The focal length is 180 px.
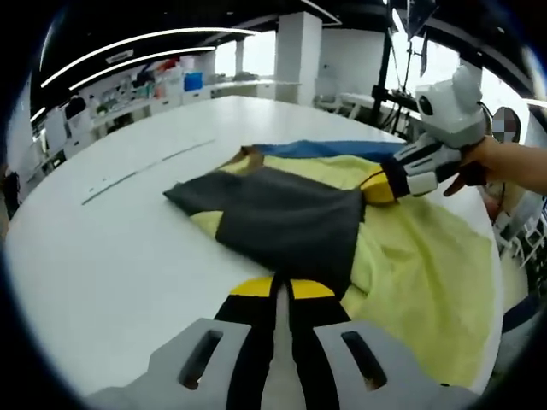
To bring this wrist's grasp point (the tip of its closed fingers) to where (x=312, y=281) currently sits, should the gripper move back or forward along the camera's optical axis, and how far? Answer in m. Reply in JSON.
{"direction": "back", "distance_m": 0.021}

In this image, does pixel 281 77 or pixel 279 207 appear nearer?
pixel 279 207

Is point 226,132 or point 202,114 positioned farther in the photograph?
point 202,114

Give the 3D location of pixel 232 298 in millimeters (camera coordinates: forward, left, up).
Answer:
(83, 26, -51)

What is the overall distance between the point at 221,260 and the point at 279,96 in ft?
14.01

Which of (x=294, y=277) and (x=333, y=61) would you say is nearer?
(x=294, y=277)

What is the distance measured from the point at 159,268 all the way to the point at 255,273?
8.3 centimetres

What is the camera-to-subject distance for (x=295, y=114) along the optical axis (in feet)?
1.68

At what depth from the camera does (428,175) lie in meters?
0.13

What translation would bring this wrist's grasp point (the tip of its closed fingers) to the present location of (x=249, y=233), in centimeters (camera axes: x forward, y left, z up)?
(1.2, 2.2, 2.6)

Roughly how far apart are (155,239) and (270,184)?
12.7 centimetres

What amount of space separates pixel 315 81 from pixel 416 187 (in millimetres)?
4581

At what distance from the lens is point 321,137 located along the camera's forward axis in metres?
0.36

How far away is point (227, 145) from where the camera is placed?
307 mm

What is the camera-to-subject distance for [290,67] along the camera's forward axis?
3290mm

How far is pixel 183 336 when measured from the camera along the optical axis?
47mm

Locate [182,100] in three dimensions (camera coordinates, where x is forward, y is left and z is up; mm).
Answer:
(1662, 1159, 1189)

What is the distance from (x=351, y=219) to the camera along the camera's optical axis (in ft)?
0.48

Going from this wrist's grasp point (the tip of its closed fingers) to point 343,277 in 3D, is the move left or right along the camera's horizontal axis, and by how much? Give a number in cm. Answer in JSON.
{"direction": "right", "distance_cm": 4.6}

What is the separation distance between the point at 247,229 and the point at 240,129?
12.24 inches

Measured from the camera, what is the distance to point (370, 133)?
0.44 m

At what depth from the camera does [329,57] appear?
11.426ft

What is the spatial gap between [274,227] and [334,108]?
10.034 ft

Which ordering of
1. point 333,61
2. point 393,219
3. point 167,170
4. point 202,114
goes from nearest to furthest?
point 393,219 < point 167,170 < point 202,114 < point 333,61

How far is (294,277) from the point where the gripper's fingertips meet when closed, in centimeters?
1.6

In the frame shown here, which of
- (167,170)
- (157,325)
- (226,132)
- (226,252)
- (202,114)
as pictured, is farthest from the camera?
(202,114)

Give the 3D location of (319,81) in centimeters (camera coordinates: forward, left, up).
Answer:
(360.2, -91.4, 287.6)
